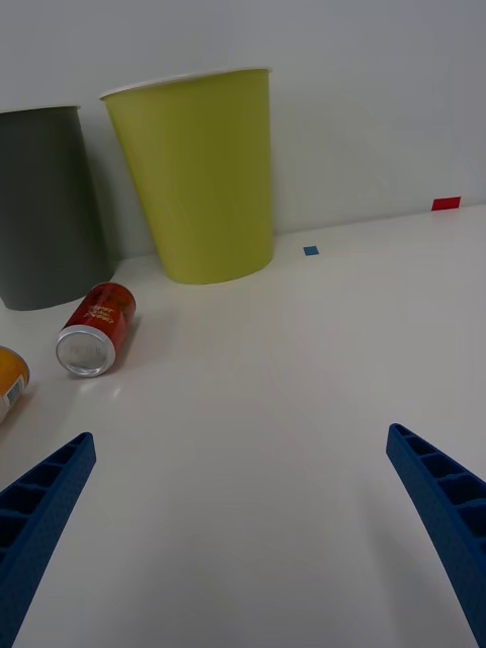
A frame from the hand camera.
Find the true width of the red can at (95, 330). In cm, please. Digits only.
5.3
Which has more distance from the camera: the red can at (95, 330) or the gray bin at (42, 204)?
gray bin
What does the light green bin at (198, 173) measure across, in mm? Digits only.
168
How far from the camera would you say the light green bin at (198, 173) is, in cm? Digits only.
44.0
